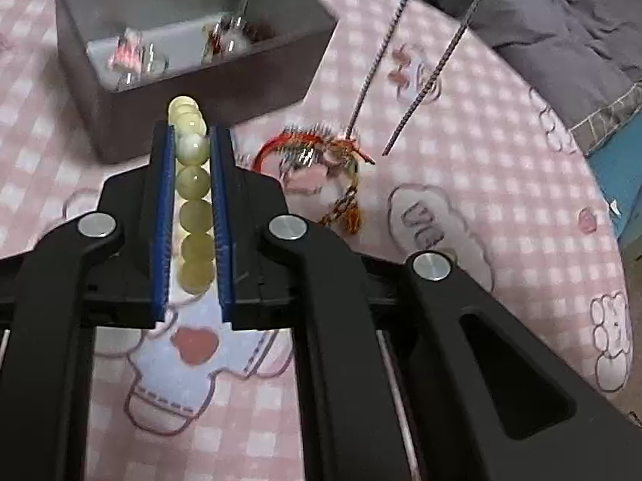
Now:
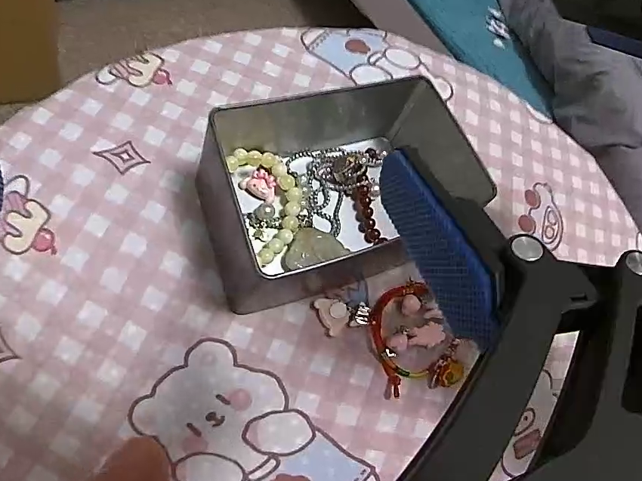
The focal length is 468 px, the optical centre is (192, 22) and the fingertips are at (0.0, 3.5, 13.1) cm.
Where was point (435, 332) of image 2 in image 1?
[317, 176]
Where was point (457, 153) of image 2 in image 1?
out of view
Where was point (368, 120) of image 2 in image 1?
out of view
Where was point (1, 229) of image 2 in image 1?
out of view
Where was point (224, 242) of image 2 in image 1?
[84, 96]
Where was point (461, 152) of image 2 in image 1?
out of view
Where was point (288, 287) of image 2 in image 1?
[140, 114]
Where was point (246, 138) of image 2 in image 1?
[96, 7]
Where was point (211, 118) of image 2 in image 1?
out of view
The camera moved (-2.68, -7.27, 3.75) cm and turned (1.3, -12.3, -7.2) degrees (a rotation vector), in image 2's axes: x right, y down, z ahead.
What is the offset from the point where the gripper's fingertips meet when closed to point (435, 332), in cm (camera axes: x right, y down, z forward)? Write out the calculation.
Same point in image 1: (317, 176)
Lens distortion: too large to triangulate
Depth by eye ≈ 19.7 cm
Right of the camera ≈ 13.9 cm
Down from the camera ≈ 17.8 cm
From the fingertips = (right, down, depth) - fingertips = (13.9, 17.8, 19.7) - (0.0, 3.5, 13.1) = (13.9, 14.3, 6.6) cm
Is that point where the fingertips would close? no
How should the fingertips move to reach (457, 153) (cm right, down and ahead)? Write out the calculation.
Same point in image 1: out of view, so can't triangulate
Depth by eye ≈ 23.4 cm
Right of the camera ≈ 15.5 cm
Down from the camera ≈ 7.7 cm
From the fingertips = (right, down, depth) - fingertips = (15.5, 7.7, 23.4) - (0.0, 3.5, 13.1) = (15.5, 4.2, 10.3) cm
Is that point where the fingertips would close? no
